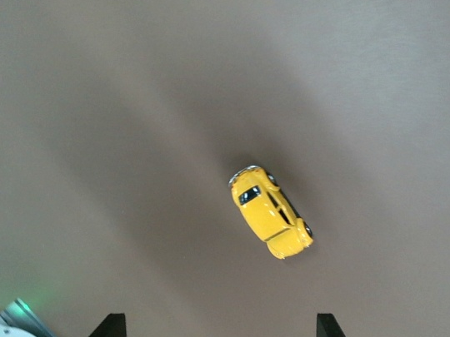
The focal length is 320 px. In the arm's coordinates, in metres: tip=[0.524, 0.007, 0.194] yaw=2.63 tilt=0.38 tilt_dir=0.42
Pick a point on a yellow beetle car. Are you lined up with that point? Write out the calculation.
Yellow beetle car: pixel (268, 212)
Going straight down, the gripper lands at: (271, 194)
Error right in the picture ≈ -0.001 m
Error up in the picture ≈ -0.016 m
Picture right, in the arm's axes = (cos(yaw), sin(yaw)) = (cos(2.63), sin(2.63)) = (-0.872, 0.490)
Picture up, in the arm's axes = (-sin(yaw), cos(yaw)) = (-0.490, -0.872)
Move = error right × picture right + error up × picture up = -0.001 × (-0.872, 0.490) + (-0.016) × (-0.490, -0.872) = (0.009, 0.013) m
Target = tip + move = (0.524, 0.007) + (0.009, 0.013) = (0.533, 0.020) m
Distance to move = √(0.009² + 0.013²) = 0.016 m
Lined up (within 0.02 m)? 0.016 < 0.02, so yes
